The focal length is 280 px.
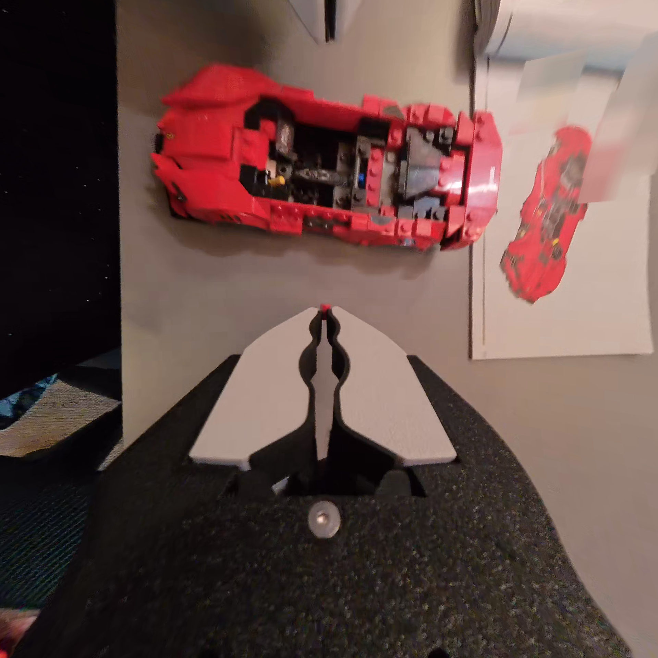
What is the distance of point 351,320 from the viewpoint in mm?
116

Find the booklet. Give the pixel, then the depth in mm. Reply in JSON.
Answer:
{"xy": [569, 284], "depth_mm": 180}

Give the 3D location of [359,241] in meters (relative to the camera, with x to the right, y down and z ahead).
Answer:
(0.017, -0.049, 0.154)

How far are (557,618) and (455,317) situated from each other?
0.489ft

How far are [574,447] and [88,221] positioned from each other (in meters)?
0.326

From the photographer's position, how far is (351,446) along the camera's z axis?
70 mm

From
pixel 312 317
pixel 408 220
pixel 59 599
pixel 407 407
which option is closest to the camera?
pixel 59 599

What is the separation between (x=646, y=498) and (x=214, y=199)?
0.337 meters

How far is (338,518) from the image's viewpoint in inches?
2.00

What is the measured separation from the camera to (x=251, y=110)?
0.130m

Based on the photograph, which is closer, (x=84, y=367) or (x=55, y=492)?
(x=55, y=492)

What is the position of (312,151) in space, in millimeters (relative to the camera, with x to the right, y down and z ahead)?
(-9, -99, 154)

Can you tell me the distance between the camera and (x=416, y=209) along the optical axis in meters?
0.143

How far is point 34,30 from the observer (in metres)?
0.136

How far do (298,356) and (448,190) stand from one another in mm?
115

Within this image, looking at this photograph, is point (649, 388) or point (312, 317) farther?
point (649, 388)

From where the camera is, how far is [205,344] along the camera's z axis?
0.155 meters

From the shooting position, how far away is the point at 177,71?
0.146 meters
